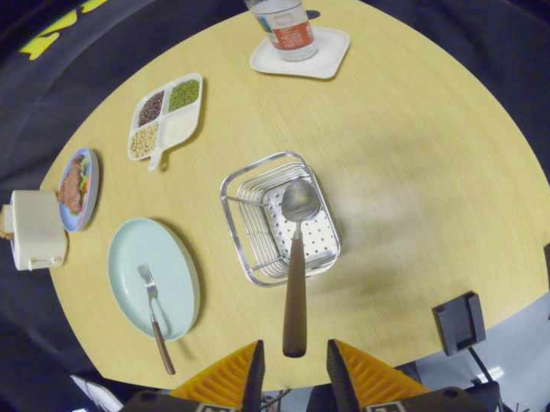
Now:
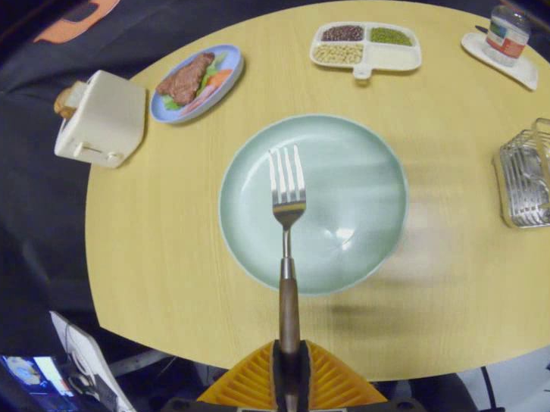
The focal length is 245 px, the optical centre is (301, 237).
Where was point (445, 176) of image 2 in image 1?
[226, 236]
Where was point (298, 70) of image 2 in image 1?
[128, 165]
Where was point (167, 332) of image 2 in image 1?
[136, 372]
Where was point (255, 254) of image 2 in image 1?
[140, 319]
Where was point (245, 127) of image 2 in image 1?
[112, 227]
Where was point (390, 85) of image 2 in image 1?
[181, 158]
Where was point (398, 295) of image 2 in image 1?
[226, 333]
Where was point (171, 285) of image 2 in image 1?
[121, 341]
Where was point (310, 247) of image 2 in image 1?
[166, 308]
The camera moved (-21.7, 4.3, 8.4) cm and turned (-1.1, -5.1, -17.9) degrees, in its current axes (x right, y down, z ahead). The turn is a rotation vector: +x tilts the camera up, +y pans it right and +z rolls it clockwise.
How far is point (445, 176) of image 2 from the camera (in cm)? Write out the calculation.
In image 1: (226, 236)
Lens distortion: too large to triangulate
Estimated depth ≈ 22.1 cm
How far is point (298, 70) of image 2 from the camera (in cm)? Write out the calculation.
In image 1: (128, 165)
Lens distortion: too large to triangulate
Estimated depth ≈ 27.9 cm
